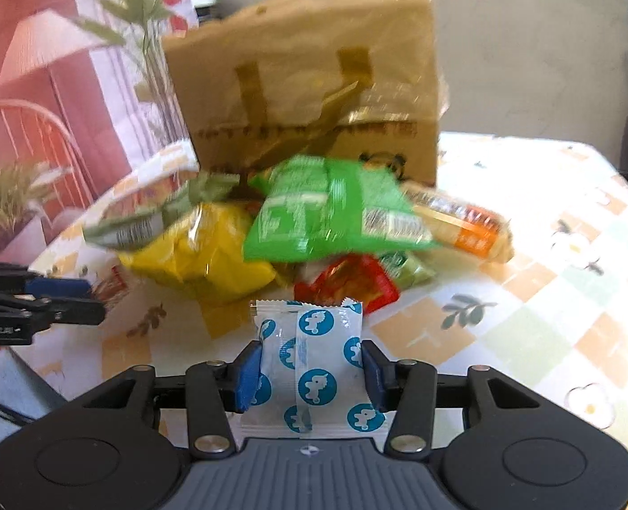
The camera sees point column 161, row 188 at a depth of 11.2 in.
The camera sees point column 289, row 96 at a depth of 11.9 in.
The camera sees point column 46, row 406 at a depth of 8.7 in.
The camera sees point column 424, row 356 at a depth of 8.4 in.
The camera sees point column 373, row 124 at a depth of 11.6 in.
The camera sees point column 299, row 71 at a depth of 11.1 in.
